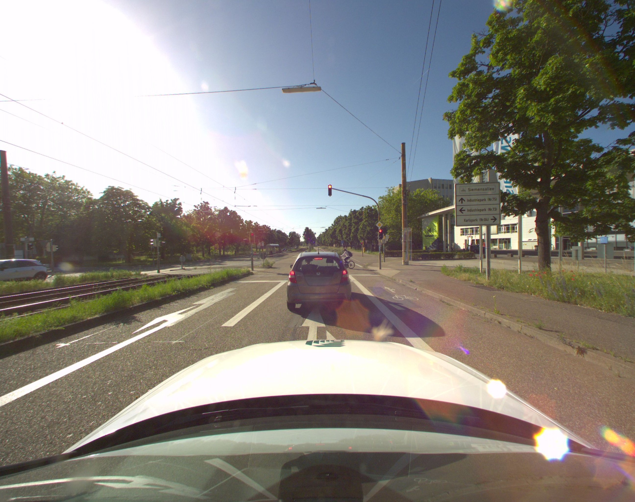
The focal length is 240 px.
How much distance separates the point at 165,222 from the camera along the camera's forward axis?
136 ft

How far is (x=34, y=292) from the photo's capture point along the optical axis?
10.4 metres

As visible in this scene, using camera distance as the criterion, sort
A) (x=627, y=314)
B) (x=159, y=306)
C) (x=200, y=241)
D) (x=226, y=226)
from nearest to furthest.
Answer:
(x=627, y=314) < (x=159, y=306) < (x=200, y=241) < (x=226, y=226)

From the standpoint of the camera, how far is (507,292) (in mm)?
7744

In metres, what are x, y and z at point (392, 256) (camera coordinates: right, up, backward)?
(12.90, -1.19, -43.24)

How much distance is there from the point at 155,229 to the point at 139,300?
4172cm

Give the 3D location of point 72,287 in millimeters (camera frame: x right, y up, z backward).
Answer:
(-12529, -1866, -11946)

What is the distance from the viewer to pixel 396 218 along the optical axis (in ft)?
177

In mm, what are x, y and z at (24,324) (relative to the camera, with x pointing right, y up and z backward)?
(-5390, -1343, -4301)

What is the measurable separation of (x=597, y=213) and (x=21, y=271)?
3095cm

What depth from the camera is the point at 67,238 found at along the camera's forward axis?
40.8 m

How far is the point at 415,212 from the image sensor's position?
171 ft

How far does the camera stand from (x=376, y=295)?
8074 mm

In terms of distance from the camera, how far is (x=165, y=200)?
42697mm

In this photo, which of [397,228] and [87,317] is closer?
[87,317]

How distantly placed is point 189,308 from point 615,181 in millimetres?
14640

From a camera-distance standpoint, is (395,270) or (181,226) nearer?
(395,270)

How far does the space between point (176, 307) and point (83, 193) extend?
59411 mm

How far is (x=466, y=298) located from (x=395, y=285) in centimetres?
357

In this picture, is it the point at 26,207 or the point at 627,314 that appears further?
the point at 26,207

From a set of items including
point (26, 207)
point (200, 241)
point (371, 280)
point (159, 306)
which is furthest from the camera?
point (200, 241)

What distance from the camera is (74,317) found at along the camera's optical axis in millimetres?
4989

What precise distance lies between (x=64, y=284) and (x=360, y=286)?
14682mm
